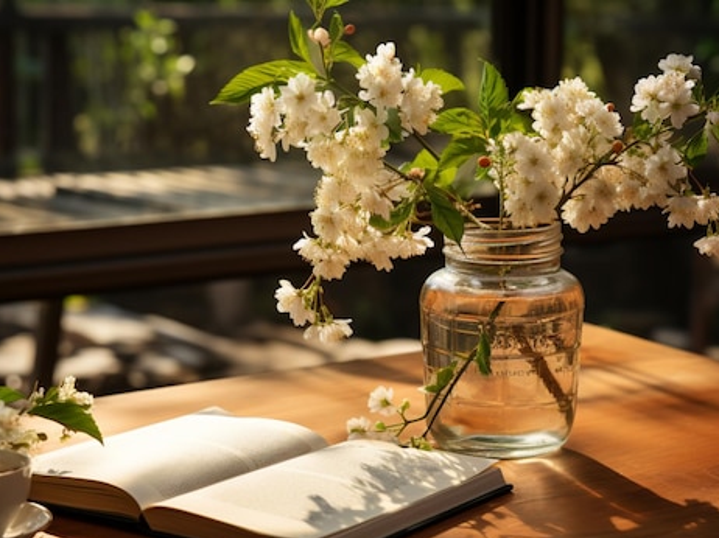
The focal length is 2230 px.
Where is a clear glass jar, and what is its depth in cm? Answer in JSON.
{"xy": [514, 336], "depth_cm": 149.5}
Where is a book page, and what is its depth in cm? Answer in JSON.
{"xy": [322, 490], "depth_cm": 139.3}
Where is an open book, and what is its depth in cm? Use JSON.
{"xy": [263, 484], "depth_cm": 140.5}
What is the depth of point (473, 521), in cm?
141.7
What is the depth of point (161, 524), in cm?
138.1
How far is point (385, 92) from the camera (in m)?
1.400
